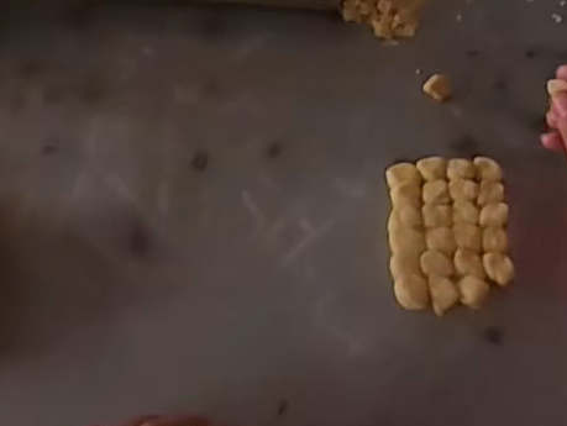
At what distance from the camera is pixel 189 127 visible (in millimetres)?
587

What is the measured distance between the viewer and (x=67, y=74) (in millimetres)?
625

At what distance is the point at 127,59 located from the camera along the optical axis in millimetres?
623

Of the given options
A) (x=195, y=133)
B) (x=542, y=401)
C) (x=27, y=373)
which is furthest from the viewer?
(x=195, y=133)

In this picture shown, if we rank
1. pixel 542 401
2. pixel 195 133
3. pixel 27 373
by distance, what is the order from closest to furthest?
pixel 542 401 < pixel 27 373 < pixel 195 133

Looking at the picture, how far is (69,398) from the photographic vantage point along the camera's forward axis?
20.42 inches

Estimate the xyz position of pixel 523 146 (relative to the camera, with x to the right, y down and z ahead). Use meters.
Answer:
(0.171, -0.047, 0.520)

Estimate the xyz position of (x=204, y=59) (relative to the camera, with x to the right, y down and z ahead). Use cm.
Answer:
(-6.3, -12.5, 61.1)

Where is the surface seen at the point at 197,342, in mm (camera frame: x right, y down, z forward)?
(-56, 85, 526)

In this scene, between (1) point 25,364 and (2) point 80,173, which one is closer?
(1) point 25,364

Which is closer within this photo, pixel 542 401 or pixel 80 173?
pixel 542 401

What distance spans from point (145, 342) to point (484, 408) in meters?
0.226

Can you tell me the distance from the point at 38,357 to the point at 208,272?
121mm

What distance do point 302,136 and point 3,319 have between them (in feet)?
0.785

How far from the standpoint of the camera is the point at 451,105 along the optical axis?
0.552 meters

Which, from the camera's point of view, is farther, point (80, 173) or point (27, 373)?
point (80, 173)

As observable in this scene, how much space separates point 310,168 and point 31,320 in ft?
0.705

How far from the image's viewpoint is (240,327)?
20.74 inches

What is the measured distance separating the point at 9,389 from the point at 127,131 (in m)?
0.198

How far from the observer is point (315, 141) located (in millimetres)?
562

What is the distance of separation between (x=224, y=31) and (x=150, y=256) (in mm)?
197

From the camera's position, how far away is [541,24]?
56.3 cm

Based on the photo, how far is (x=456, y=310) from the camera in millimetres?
491
